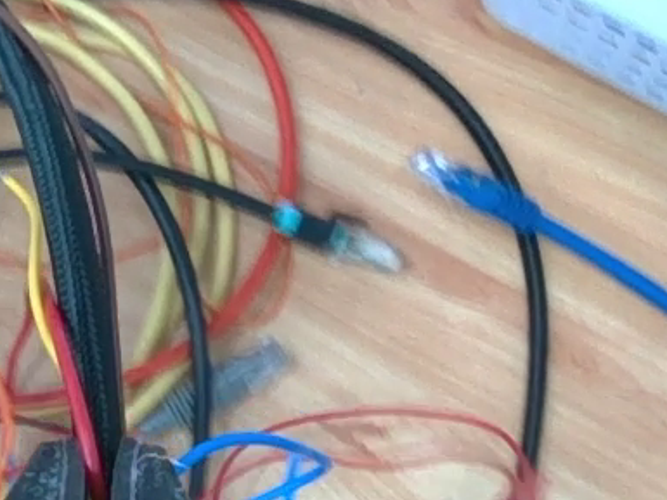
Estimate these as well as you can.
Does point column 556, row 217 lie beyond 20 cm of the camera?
Yes.
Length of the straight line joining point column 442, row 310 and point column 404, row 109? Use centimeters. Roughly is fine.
7 cm.
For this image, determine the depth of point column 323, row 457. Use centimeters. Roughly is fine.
37 cm.
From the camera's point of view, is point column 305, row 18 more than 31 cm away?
Yes.
